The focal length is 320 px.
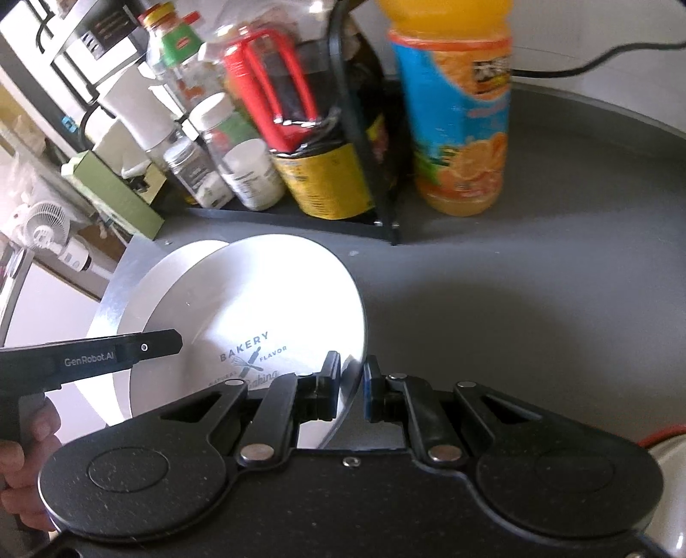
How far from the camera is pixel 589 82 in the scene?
23.4cm

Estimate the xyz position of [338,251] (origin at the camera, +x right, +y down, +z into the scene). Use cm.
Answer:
(-1.3, -3.1, 30.5)

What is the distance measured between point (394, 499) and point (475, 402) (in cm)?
4.0

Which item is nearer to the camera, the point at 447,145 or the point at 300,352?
the point at 300,352

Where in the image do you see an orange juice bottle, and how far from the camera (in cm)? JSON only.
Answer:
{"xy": [459, 119], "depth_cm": 18.3}

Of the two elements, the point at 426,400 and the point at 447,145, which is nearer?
the point at 426,400

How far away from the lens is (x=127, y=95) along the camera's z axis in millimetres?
237

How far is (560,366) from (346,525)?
234 millimetres

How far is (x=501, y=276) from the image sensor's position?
0.250 metres

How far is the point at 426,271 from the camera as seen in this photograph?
27.1 cm

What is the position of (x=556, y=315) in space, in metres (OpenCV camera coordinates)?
(0.168, 0.026, 0.222)

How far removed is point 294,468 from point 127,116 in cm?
38.9

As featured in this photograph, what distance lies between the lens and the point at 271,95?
0.607ft

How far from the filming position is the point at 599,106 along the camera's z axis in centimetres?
24.5

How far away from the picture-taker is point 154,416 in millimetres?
61

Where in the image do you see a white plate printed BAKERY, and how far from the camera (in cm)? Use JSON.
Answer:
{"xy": [266, 301], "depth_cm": 19.4}

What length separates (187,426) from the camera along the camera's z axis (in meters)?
0.060

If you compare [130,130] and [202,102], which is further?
[130,130]

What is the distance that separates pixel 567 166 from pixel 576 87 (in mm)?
106
